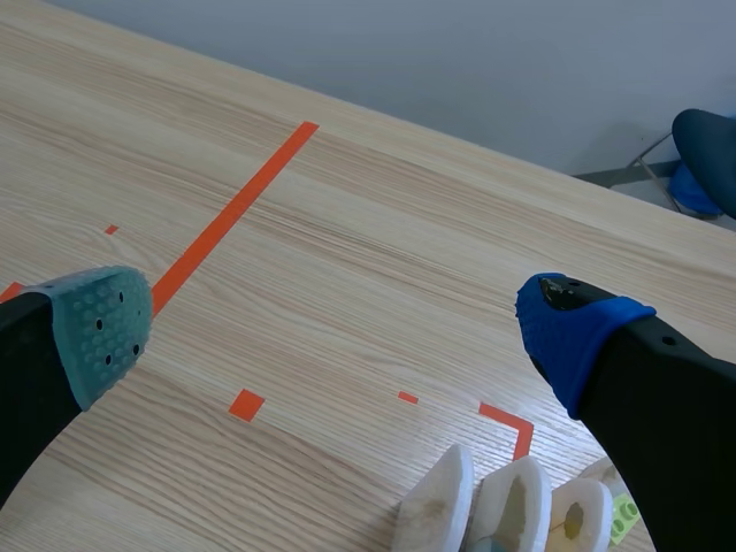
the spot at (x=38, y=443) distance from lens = 80 mm
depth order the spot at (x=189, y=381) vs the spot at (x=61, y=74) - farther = The spot at (x=61, y=74)
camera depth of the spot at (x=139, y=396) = 319 mm
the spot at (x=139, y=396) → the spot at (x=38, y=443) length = 268 mm
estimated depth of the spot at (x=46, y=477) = 281 mm
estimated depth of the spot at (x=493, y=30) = 1034 mm
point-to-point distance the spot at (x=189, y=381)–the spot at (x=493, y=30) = 1040 mm
